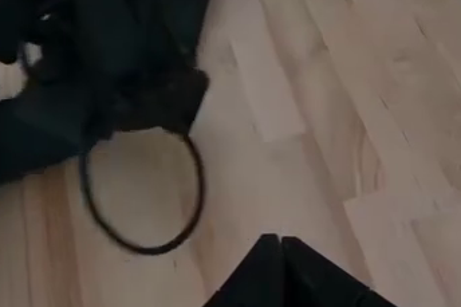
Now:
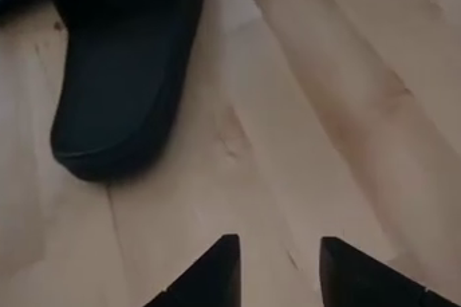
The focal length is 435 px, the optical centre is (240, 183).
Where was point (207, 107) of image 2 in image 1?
[215, 42]
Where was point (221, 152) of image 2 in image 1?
[222, 69]
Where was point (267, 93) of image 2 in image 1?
[251, 38]
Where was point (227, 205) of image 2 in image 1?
[223, 98]
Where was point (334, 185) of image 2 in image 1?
[280, 93]
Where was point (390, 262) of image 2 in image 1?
[300, 131]
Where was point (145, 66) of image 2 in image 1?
[182, 12]
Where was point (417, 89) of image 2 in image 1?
[331, 47]
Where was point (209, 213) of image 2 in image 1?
[213, 101]
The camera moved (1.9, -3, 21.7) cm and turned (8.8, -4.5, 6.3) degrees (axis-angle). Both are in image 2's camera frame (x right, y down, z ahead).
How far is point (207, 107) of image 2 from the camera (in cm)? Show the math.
In image 1: (215, 42)
Lens distortion: small
Without the rotation = (215, 42) rotated by (-8.8, 4.5, -6.3) degrees = (238, 115)
Parallax in x = 238 - 207 = 31 px
Pixels from centre = 238 - 240 = -2 px
Depth = (focal length · move right - pixels from centre · move ahead) / parallax = (435 · 1.9 - (-2) · 21.7) / 31 = (826.5 - (-43.4)) / 31 = 869.9 / 31 = 28.1 cm
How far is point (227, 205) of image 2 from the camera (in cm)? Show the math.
In image 1: (223, 98)
Lens distortion: small
Without the rotation = (223, 98) rotated by (-8.8, 4.5, -6.3) degrees = (252, 166)
Parallax in y = 166 - 205 = -39 px
Pixels from centre = 166 - 183 = -17 px
Depth = (focal length · move down - pixels from centre · move ahead) / parallax = (435 · (-3) - (-17) · 21.7) / (-39) = (-1305 - (-368.9)) / (-39) = -936.1 / (-39) = 24.0 cm
